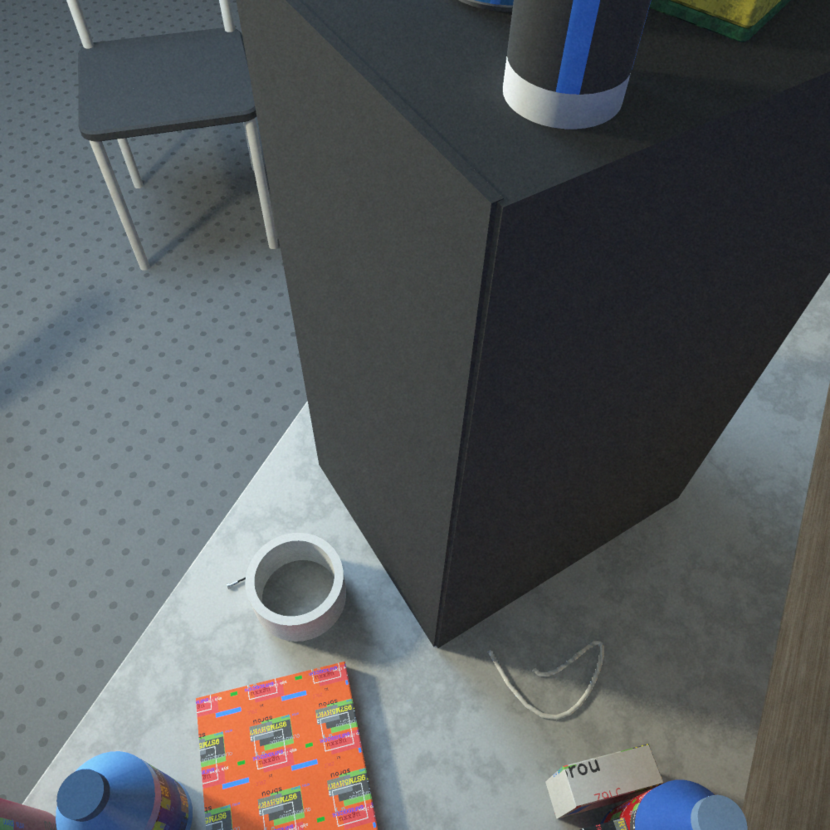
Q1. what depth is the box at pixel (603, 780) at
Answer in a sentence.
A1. The depth is 568 mm.

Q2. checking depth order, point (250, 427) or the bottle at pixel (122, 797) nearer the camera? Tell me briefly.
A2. Looks like the bottle at pixel (122, 797).

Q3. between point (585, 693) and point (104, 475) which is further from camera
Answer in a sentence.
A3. My answer is point (104, 475).

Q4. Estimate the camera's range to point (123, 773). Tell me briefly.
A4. Depth: 516 mm.

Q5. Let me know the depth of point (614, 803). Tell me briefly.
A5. 633 mm from the camera.

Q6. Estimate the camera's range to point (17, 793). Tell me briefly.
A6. Close to 1363 mm.

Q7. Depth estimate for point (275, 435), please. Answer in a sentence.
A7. Point (275, 435) sits about 1822 mm away.

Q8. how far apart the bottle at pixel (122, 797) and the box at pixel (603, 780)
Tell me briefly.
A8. Just about 356 mm.

